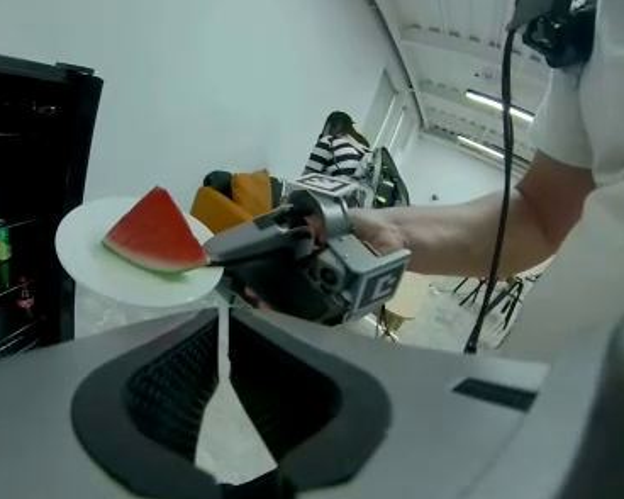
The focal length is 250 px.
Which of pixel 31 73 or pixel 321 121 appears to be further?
pixel 321 121

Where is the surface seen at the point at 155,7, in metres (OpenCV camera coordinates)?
(-0.608, -1.034, 0.637)

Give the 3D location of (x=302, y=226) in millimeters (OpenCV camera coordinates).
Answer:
(-8, -21, 248)

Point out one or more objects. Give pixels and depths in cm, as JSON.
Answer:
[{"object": "plate", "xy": [92, 253], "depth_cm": 15.6}]

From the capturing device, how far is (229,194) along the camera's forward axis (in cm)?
152.6

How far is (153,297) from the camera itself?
170 millimetres

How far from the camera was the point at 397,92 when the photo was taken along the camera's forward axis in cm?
302.1

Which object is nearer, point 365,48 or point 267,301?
point 267,301

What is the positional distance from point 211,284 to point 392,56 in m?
3.269

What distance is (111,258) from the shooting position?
16.5cm

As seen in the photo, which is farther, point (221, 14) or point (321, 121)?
point (321, 121)

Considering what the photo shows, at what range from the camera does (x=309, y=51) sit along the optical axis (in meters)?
1.509

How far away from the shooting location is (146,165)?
3.590ft

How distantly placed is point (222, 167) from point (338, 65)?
1.330m

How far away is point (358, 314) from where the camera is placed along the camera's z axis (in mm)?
243

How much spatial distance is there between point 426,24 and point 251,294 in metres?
2.962

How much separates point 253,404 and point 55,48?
1.253 m

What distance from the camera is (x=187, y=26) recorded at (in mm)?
803
